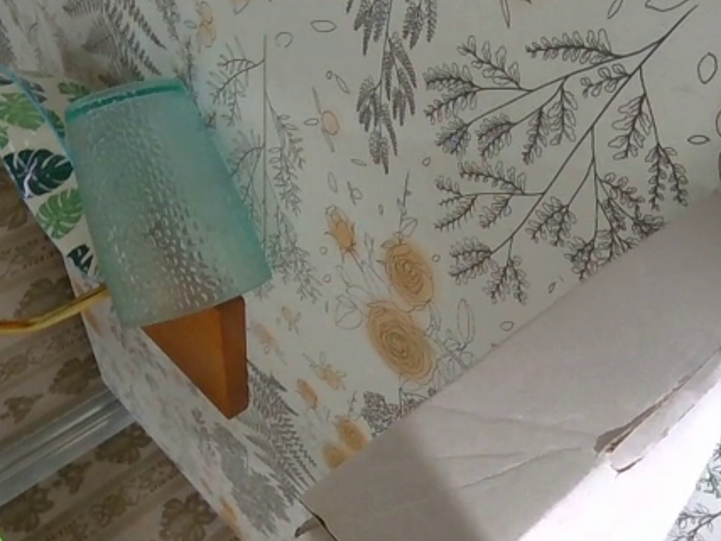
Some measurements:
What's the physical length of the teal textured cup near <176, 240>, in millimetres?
98mm.

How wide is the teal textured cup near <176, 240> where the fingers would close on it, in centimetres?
6.6cm or so.

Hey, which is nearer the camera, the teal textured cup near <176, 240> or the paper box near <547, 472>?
The closer one is the paper box.

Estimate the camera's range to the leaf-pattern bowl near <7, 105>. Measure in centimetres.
Around 36.6cm.

